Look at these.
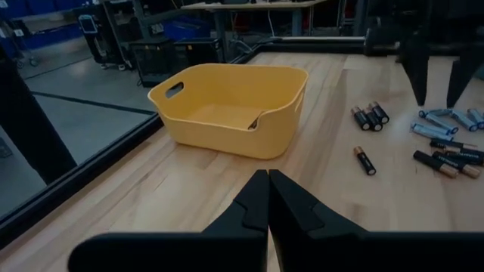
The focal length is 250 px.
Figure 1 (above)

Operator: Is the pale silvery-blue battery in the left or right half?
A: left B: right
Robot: B: right
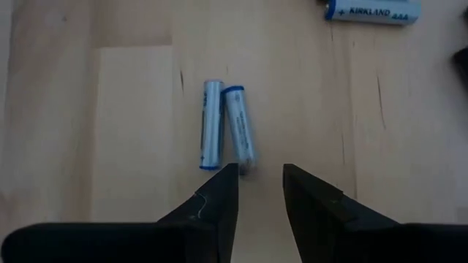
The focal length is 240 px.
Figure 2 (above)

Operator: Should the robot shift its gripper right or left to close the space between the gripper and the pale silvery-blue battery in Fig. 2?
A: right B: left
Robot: A: right
